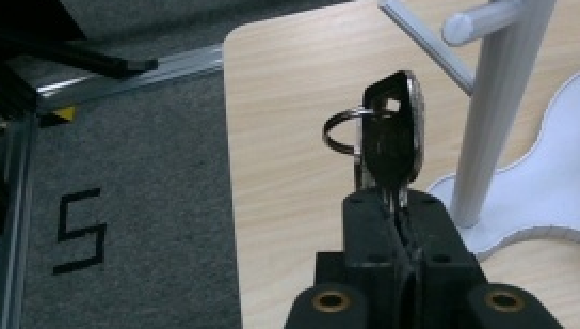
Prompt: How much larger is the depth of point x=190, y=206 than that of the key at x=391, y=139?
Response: approximately 97.4 cm

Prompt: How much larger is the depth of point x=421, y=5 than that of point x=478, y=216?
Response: approximately 12.3 cm

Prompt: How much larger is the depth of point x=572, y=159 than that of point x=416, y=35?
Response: approximately 9.7 cm

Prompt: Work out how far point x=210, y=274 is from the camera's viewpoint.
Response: approximately 99.2 cm

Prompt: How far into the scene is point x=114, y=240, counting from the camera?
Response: approximately 108.3 cm

